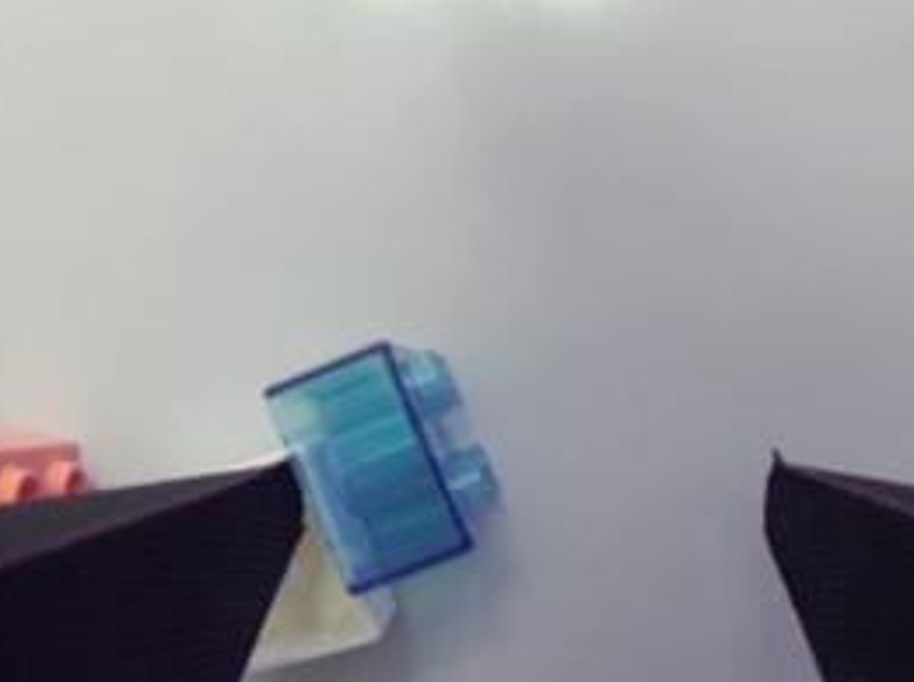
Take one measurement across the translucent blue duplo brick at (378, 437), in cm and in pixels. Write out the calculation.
Real span ~ 3.1 cm
Endpoints: (345, 358), (432, 565)
Span in the image = sqrt((432 - 345)**2 + (565 - 358)**2) = 225 px
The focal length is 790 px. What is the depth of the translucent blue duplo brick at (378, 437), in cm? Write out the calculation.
Distance = focal length * real span / span in the image = 790 * 3.1 / 225 = 10.9 cm
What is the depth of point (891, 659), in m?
0.07
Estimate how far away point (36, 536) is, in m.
0.05
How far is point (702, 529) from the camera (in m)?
0.13
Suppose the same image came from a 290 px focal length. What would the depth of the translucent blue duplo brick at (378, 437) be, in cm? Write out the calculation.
Distance = focal length * real span / span in the image = 290 * 3.1 / 225 = 4.0 cm
